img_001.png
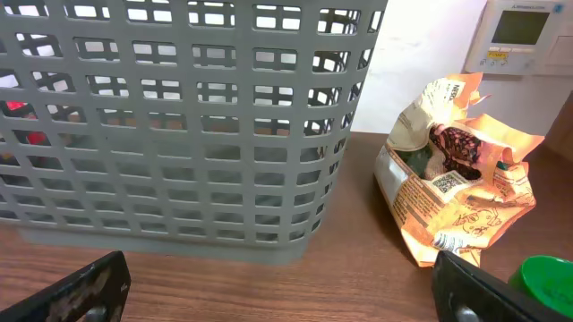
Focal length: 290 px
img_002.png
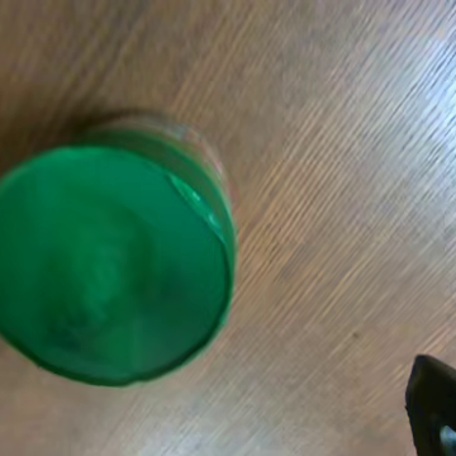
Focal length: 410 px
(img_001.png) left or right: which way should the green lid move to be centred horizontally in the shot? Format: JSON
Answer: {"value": "left"}
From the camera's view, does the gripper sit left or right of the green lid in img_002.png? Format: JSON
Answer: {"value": "right"}
